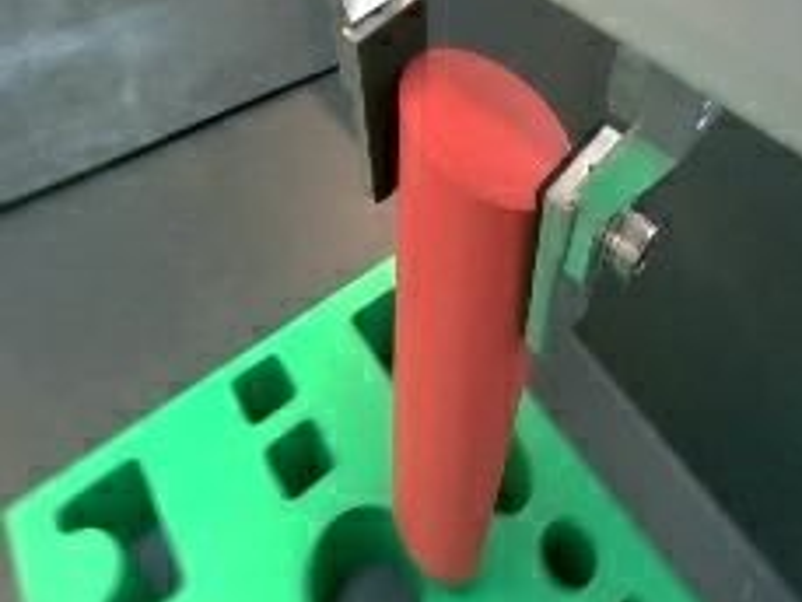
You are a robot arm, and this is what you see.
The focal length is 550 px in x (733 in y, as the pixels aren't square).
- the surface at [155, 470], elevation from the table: 4.9 cm.
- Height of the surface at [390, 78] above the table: 20.6 cm.
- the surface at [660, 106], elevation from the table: 22.9 cm.
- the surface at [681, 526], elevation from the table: 0.0 cm.
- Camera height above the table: 28.2 cm.
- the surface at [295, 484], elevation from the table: 1.7 cm.
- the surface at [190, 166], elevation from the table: 0.0 cm.
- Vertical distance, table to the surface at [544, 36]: 11.2 cm.
